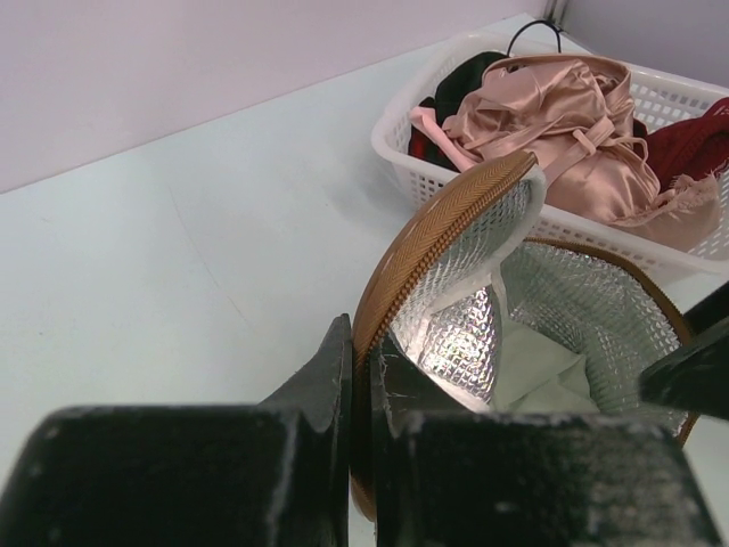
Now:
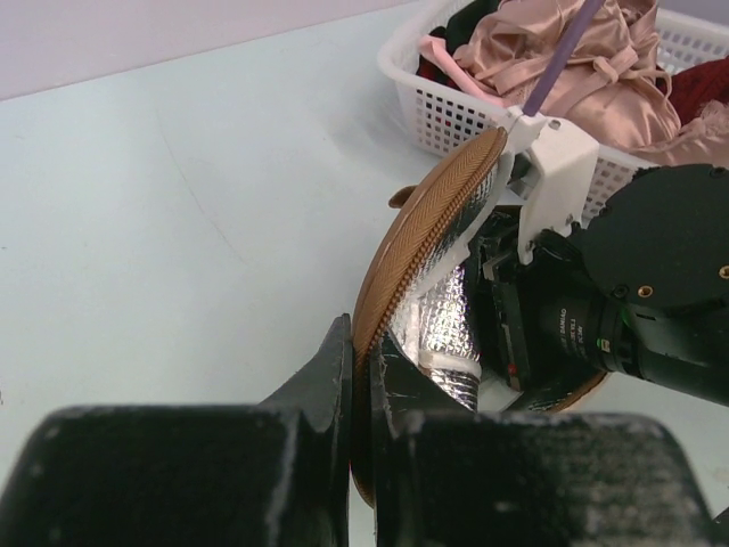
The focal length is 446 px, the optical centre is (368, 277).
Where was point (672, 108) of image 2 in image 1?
[650, 171]
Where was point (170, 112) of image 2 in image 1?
[182, 186]
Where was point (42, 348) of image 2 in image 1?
hidden
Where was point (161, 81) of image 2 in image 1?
[171, 155]
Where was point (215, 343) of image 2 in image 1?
hidden
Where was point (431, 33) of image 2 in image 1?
[421, 104]
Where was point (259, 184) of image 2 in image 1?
[268, 255]
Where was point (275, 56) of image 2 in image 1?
[276, 121]
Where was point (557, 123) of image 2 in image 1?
moved
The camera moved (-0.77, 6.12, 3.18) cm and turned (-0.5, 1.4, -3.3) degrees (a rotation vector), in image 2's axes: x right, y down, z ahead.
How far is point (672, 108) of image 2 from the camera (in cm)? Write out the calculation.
Same point in image 1: (650, 171)
Lens distortion: small
Without the rotation = (650, 171) rotated by (0.5, -1.4, 3.3) degrees = (641, 184)
Disparity in y = 184 - 108 = 76 px
Pixels from centre = 184 - 277 = -93 px
Depth = (focal length * move down - pixels from centre * move ahead) / disparity = (446 * 6.12 - (-93) * 3.18) / 76 = (2729.52 - (-295.74)) / 76 = 3025.26 / 76 = 39.8 cm
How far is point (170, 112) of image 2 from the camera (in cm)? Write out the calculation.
Same point in image 1: (182, 186)
Lens distortion: small
Without the rotation = (182, 186) rotated by (0.5, -1.4, 3.3) degrees = (174, 170)
Disparity in y = 170 - 112 = 58 px
Pixels from centre = 170 - 277 = -107 px
Depth = (focal length * move down - pixels from centre * move ahead) / disparity = (446 * 6.12 - (-107) * 3.18) / 58 = (2729.52 - (-340.26)) / 58 = 3069.78 / 58 = 52.9 cm
